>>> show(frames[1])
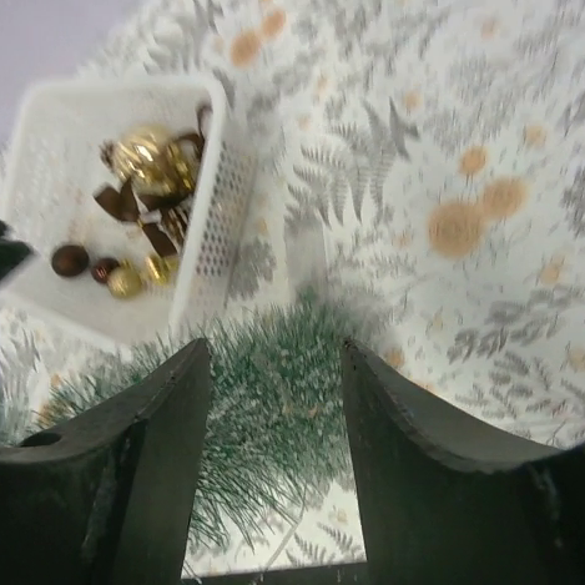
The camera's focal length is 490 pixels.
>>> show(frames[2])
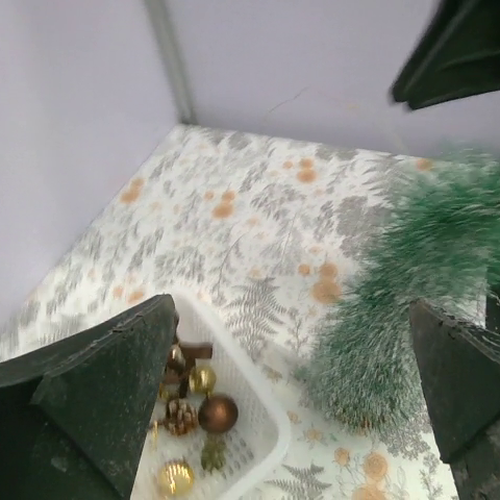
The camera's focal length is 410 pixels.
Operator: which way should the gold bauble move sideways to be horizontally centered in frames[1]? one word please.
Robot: Right.
